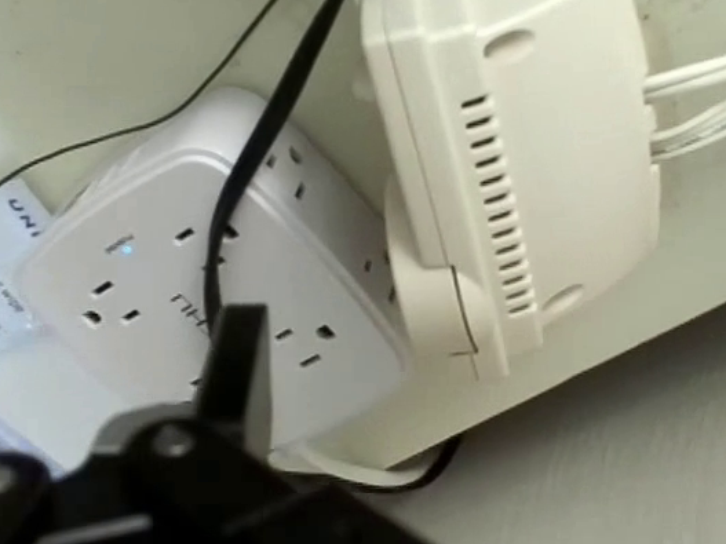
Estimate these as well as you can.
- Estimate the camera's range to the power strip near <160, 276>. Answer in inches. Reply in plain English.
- It's about 12 inches away.
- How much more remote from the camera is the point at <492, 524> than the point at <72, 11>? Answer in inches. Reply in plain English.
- I'd say 4 inches.
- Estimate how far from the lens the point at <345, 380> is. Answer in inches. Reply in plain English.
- I'd estimate 13 inches.
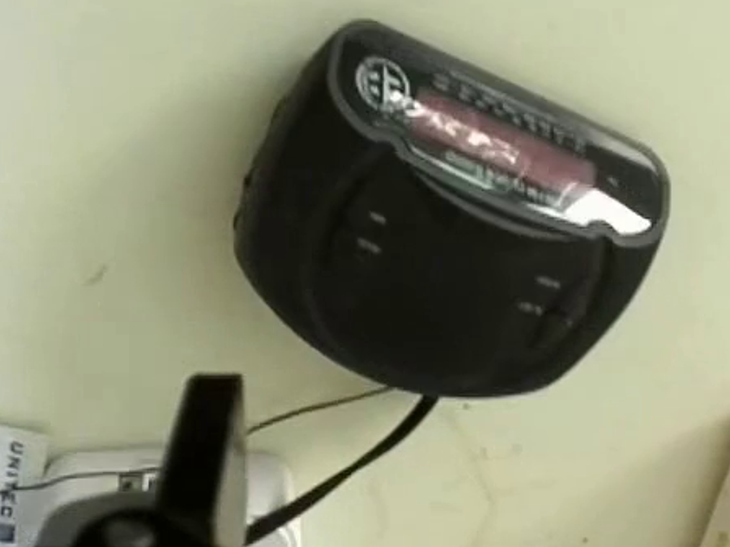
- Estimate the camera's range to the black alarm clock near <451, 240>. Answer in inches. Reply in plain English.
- It's about 15 inches away.
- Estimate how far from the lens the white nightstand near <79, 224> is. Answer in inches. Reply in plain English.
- I'd estimate 16 inches.
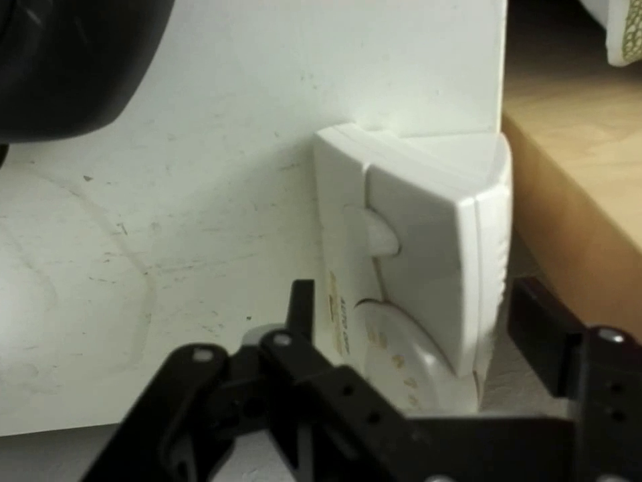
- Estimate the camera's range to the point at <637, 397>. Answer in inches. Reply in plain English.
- It's about 4 inches away.
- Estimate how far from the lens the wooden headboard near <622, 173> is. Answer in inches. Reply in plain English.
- I'd estimate 7 inches.
